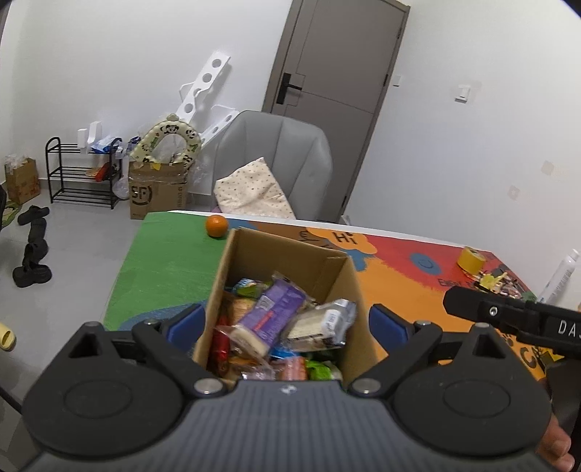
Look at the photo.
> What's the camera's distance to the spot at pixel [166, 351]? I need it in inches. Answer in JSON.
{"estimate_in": 2.9}
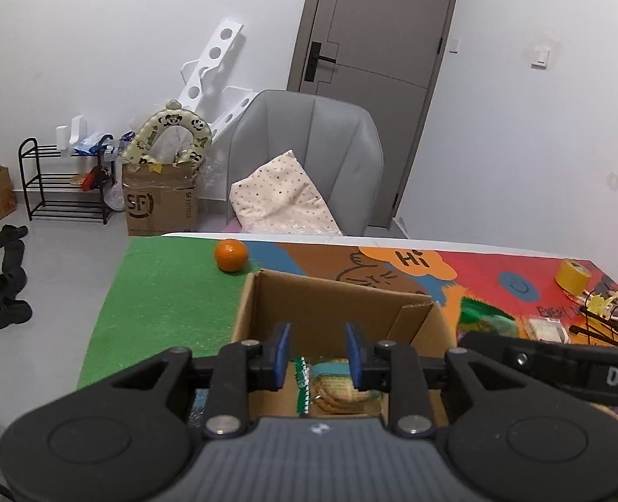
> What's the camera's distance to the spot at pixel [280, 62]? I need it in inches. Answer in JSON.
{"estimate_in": 62.4}
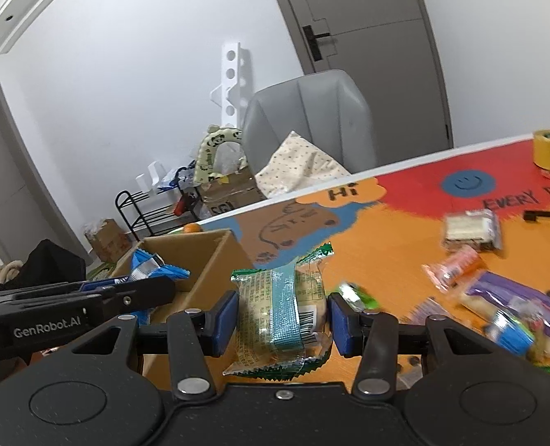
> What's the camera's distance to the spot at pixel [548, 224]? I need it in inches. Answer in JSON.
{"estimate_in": 11.1}
